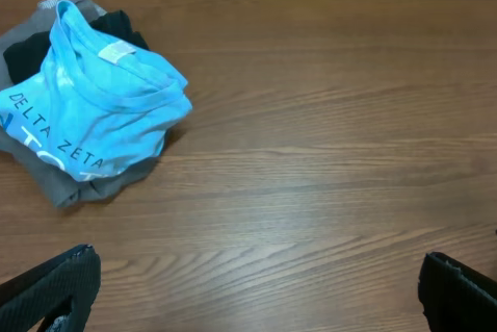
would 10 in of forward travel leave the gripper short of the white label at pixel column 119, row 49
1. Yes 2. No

1

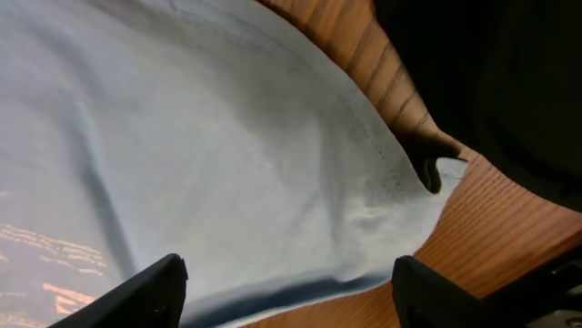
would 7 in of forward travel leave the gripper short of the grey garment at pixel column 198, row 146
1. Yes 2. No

2

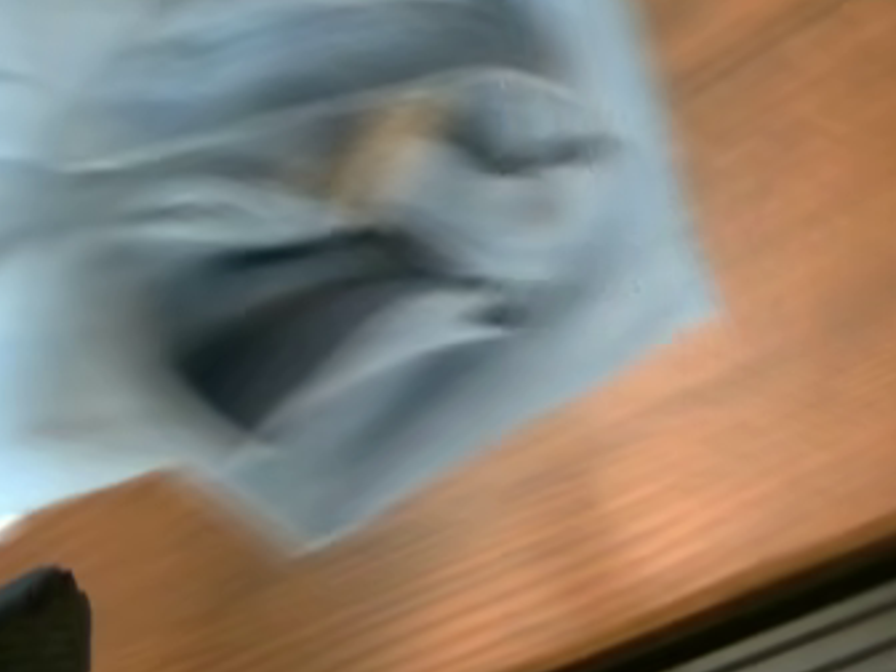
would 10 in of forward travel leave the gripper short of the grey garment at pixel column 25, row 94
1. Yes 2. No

2

